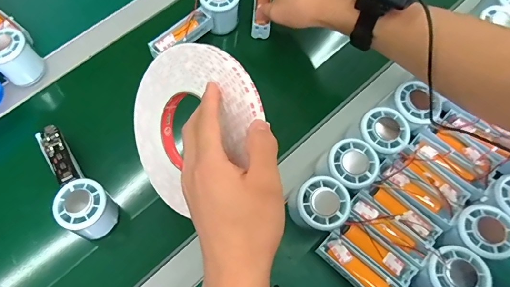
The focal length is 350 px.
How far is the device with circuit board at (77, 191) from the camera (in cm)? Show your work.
Edges: (35, 134), (111, 231)
True size ~ 14.9 cm
Size in pixels = sqrt((111 - 35)**2 + (231 - 134)**2) = 123 px
Distance from the camera = focal length * true size / size in pixels = 350 * 14.9 / 123 = 42.4 cm
